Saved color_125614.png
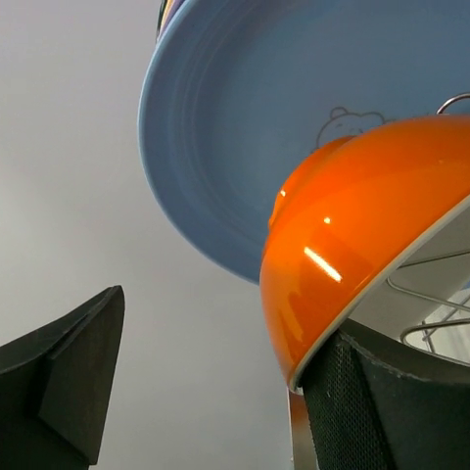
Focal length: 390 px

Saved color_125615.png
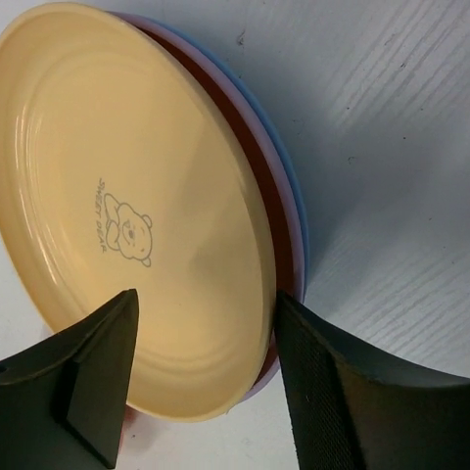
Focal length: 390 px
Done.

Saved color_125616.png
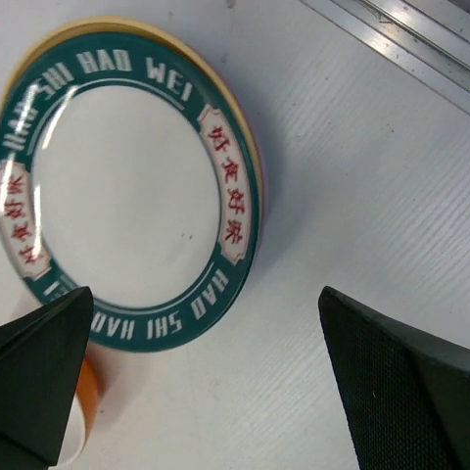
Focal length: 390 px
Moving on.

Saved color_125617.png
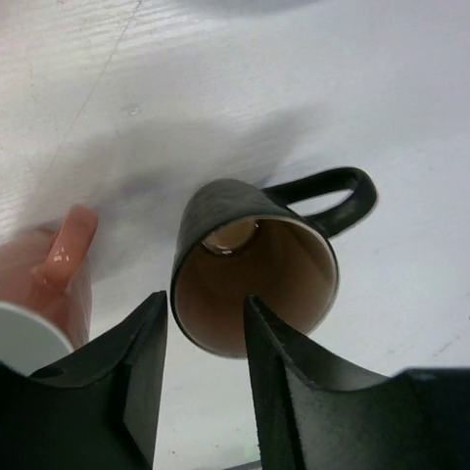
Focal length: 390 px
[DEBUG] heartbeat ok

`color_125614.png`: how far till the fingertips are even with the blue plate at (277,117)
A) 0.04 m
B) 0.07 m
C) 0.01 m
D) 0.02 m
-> B)
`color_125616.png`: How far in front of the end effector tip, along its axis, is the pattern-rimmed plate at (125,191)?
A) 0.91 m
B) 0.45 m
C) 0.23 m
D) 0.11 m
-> D)
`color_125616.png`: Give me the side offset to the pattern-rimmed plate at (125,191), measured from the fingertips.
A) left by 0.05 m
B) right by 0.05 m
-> A)
